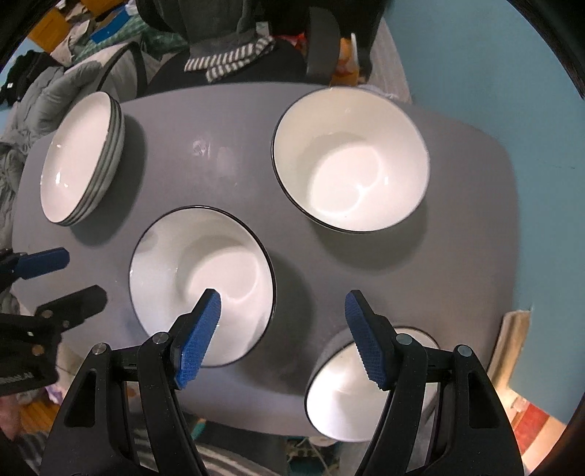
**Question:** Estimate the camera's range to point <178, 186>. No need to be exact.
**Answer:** Point <178, 186> is at a depth of 16 centimetres.

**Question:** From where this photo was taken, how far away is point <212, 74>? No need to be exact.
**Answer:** The depth of point <212, 74> is 39 centimetres.

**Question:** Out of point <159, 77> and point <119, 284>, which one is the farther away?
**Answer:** Between point <119, 284> and point <159, 77>, the one that lies farther from the camera is point <159, 77>.

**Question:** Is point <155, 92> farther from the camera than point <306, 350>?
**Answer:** Yes.

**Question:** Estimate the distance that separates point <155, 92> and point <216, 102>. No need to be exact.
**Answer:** Measured point to point, point <155, 92> and point <216, 102> are 43 centimetres apart.

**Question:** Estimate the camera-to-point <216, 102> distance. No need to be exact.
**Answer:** Point <216, 102> appears at a camera distance of 17 centimetres.

